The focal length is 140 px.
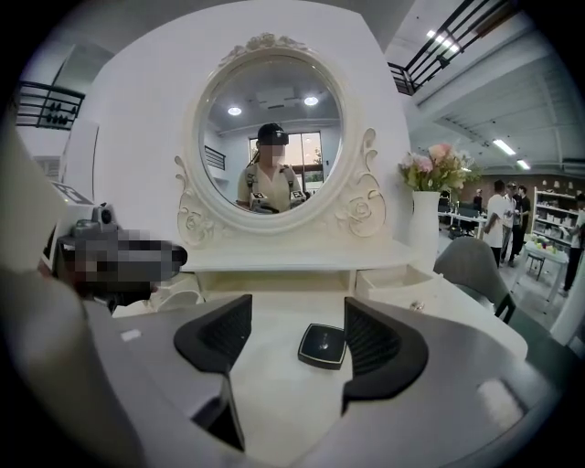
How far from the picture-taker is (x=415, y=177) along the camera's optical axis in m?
0.267

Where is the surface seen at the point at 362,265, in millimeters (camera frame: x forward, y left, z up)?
(257, -134, -69)

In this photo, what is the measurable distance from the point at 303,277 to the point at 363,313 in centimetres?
34.2

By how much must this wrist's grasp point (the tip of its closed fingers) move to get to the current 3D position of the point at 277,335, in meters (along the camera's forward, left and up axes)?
(0.099, 0.025, -0.129)

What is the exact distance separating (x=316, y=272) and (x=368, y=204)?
24.9cm

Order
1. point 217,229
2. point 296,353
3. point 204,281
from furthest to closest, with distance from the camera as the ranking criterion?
point 217,229 > point 204,281 > point 296,353

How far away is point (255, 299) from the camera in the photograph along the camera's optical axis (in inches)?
12.12

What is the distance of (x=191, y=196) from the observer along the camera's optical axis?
365 millimetres

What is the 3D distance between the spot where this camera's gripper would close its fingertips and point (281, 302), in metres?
0.221

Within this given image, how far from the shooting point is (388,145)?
32.5cm

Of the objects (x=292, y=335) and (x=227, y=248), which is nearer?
(x=292, y=335)

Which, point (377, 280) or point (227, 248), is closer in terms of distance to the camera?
point (377, 280)

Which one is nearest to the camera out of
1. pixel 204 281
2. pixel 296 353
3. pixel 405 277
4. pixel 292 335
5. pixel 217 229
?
pixel 296 353

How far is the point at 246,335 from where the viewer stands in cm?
7.7

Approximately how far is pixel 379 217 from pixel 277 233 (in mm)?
292

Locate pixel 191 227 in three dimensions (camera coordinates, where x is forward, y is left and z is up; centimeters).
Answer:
(37.3, 32.7, 1.3)

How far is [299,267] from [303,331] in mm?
123

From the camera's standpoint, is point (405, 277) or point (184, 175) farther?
point (184, 175)

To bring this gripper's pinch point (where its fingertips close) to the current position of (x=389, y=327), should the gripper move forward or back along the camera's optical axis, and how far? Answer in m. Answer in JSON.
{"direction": "back", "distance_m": 0.061}

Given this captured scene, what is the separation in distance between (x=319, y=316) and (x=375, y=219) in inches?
11.36

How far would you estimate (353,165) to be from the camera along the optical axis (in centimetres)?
32.5

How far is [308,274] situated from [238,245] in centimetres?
23.0

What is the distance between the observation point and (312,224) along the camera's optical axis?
14.72 inches

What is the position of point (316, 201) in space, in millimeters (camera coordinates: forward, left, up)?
(350, -54, 77)

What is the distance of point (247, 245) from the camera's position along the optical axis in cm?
39.6

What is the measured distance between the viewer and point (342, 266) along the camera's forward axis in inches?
10.42

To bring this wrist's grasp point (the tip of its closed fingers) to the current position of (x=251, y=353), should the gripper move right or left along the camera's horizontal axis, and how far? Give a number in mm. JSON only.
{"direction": "left", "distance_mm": 63}
